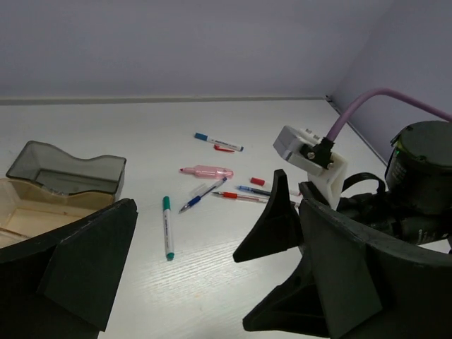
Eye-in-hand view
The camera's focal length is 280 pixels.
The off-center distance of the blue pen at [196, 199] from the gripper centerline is 0.054 meters to the left.
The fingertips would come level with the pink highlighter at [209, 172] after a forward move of 0.296 meters.
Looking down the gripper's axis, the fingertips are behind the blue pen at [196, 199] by 0.219 meters.
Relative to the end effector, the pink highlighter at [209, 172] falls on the left.
